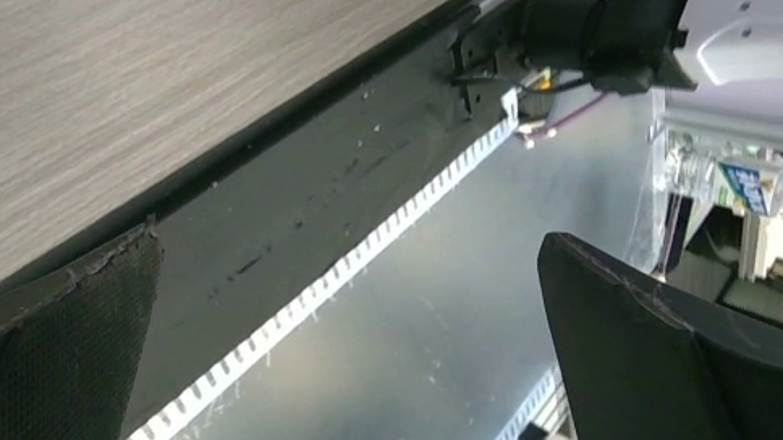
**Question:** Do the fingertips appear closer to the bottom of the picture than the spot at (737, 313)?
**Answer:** No.

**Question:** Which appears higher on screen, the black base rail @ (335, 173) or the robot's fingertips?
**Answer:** The black base rail @ (335, 173) is higher in the picture.

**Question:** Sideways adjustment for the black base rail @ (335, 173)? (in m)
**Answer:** From here, 0.017 m left.

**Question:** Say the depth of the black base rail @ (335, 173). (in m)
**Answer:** I'd estimate 0.427 m.

